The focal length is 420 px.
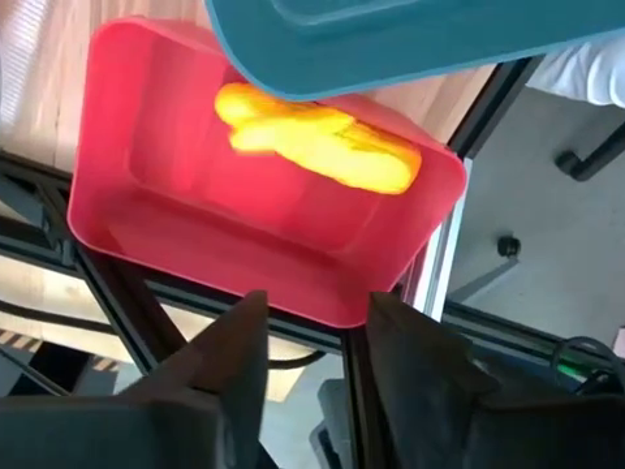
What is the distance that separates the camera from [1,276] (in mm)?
334

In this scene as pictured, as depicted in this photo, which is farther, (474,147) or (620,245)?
(620,245)

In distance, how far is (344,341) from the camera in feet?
0.949

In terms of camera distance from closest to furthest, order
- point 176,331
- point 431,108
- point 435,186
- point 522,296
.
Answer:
point 176,331, point 435,186, point 431,108, point 522,296

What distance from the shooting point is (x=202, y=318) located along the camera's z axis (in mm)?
310

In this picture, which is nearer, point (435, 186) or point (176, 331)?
point (176, 331)

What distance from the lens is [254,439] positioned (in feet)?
0.272

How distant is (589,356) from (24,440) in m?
0.444

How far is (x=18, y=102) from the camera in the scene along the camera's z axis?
0.829 ft

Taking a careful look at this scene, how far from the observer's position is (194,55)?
0.243 m

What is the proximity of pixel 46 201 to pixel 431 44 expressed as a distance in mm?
237

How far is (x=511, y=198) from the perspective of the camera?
50.75 inches

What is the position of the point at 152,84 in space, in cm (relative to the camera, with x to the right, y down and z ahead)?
(-9.7, -9.2, 25.0)

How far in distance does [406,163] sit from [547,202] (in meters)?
1.249

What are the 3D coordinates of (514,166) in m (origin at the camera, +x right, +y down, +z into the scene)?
(0.561, -0.190, 1.221)

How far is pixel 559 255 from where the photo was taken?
1.440 m

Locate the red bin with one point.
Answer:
(248, 223)

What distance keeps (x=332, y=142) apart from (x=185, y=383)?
7.28 inches
